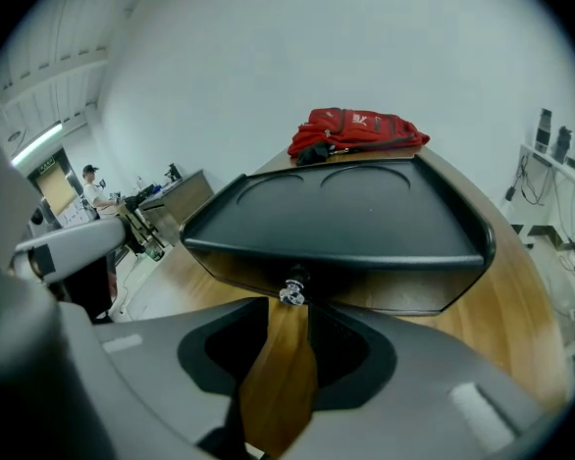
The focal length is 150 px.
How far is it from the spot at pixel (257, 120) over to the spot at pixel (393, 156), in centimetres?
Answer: Around 80.3 centimeters.
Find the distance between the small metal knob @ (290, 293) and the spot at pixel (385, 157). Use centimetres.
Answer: Around 43.5 centimeters.
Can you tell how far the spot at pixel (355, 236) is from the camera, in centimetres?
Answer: Around 9.4 centimeters.
